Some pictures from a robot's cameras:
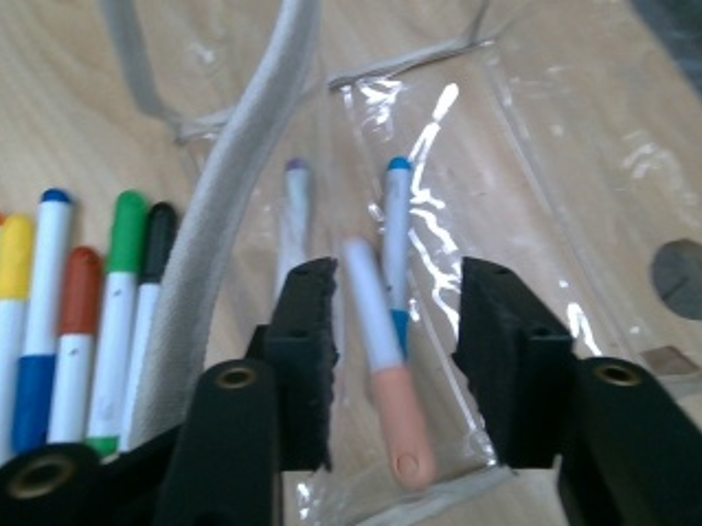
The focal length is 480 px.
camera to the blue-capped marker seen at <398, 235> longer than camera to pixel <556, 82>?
No.
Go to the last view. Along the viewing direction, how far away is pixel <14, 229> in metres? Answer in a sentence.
The estimated depth of pixel <14, 229> from the camera is 0.25 m.
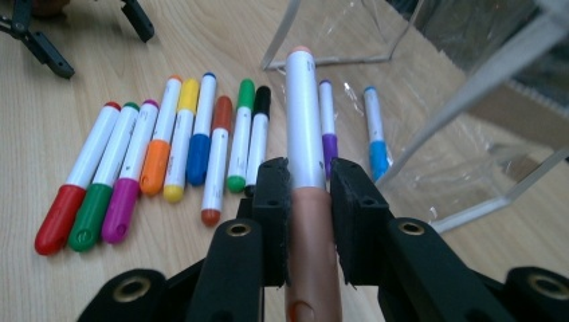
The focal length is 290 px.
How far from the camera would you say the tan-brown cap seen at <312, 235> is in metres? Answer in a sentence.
The depth at the tan-brown cap seen at <312, 235> is 0.09 m.
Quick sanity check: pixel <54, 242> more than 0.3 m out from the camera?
No.
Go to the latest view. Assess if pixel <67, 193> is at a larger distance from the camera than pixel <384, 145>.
No.
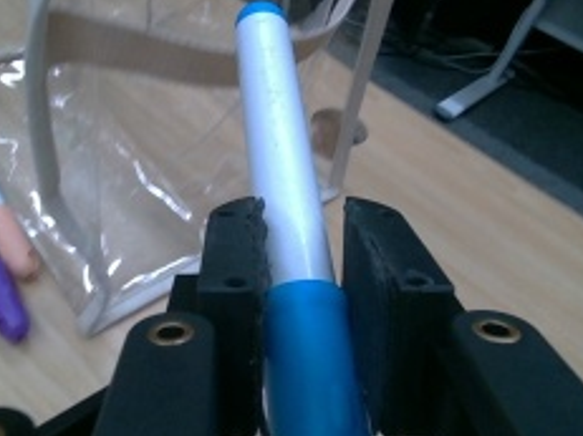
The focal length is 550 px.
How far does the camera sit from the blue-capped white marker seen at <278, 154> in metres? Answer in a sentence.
The blue-capped white marker seen at <278, 154> lies at roughly 0.12 m from the camera.
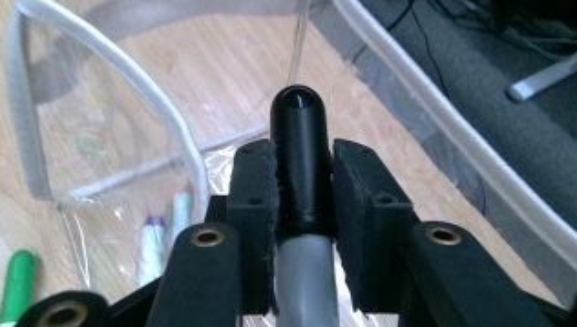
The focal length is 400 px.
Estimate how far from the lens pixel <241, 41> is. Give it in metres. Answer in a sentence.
The distance between the lens and pixel <241, 41> is 0.42 m.
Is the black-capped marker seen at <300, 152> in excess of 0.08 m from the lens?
Yes.
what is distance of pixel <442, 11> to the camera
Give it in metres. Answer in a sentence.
From the look of it, pixel <442, 11> is 1.69 m from the camera.
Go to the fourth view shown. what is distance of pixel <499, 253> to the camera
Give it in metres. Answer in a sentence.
From where the picture was taken, pixel <499, 253> is about 0.37 m away.
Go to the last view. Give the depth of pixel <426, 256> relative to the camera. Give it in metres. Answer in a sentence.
In camera coordinates, pixel <426, 256> has a depth of 0.07 m.
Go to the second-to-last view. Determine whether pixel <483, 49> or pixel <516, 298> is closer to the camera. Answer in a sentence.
The nearer to the camera, of pixel <483, 49> and pixel <516, 298>, is pixel <516, 298>.
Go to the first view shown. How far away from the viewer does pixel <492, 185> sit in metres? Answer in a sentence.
The camera sees pixel <492, 185> at a depth of 0.29 m.
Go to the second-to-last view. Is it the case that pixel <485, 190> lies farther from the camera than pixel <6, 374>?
Yes.
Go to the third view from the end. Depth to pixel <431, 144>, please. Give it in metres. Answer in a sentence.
The estimated depth of pixel <431, 144> from the camera is 0.34 m.
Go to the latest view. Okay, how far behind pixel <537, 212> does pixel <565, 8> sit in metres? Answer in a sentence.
The camera's distance to pixel <565, 8> is greater than its distance to pixel <537, 212> by 1.61 m.
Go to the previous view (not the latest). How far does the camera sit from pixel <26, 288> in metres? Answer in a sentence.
The camera is separated from pixel <26, 288> by 0.29 m.
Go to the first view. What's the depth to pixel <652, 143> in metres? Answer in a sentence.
Along the camera's viewing axis, pixel <652, 143> is 0.30 m out.
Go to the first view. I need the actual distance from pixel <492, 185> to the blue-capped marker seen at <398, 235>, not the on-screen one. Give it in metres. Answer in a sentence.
In the real scene, pixel <492, 185> and the blue-capped marker seen at <398, 235> are separated by 0.07 m, point to point.
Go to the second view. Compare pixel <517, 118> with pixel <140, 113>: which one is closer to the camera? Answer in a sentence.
Between pixel <517, 118> and pixel <140, 113>, the lens is nearest to pixel <517, 118>.
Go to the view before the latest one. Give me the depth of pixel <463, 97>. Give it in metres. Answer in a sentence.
From where the picture was taken, pixel <463, 97> is about 1.85 m away.
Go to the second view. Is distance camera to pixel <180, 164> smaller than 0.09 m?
No.
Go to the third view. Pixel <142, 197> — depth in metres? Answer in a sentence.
Relative to the camera, pixel <142, 197> sits at a depth of 0.35 m.
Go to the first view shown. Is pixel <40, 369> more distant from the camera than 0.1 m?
Yes.
